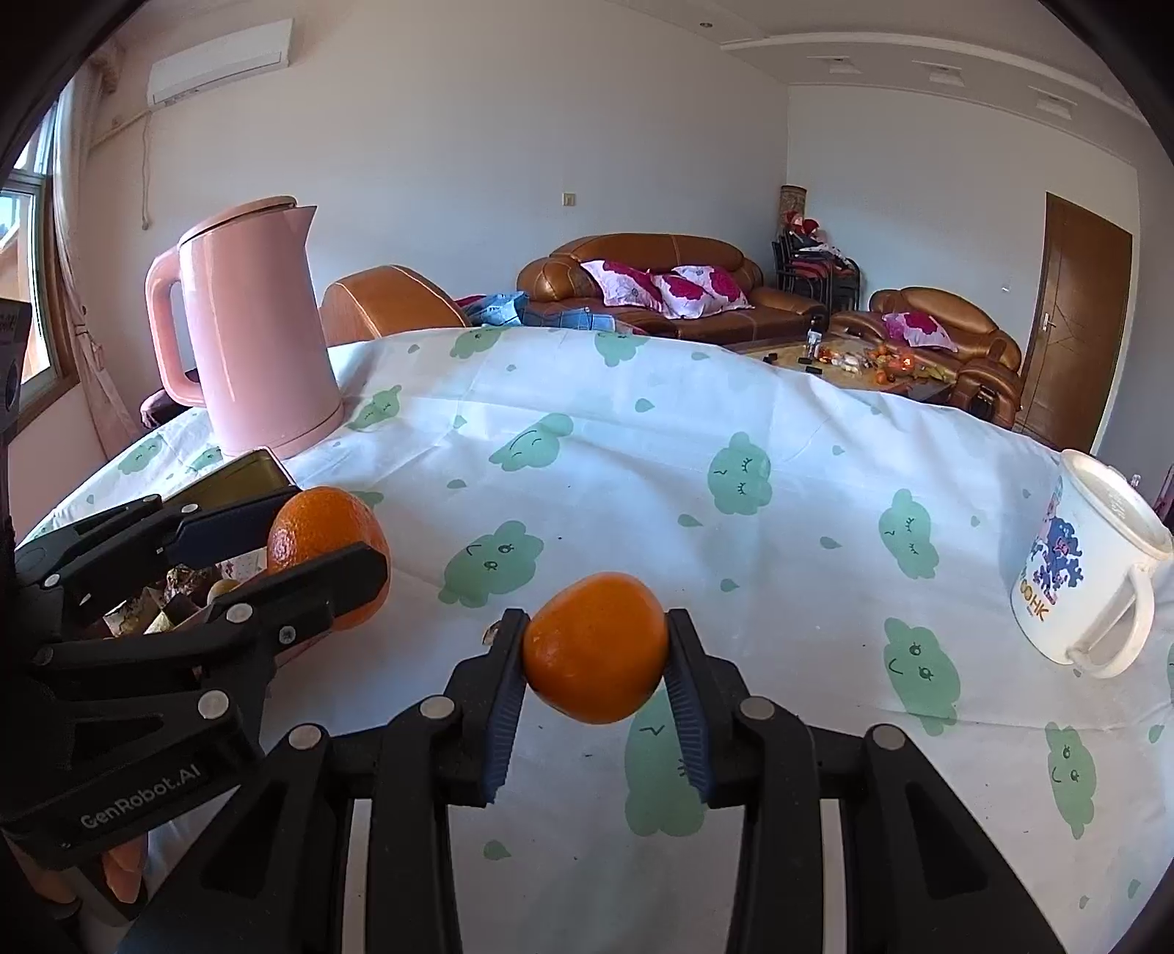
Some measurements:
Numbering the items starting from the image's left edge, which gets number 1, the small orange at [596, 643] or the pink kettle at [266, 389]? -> the pink kettle
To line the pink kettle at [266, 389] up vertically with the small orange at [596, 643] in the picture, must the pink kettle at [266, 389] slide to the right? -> yes
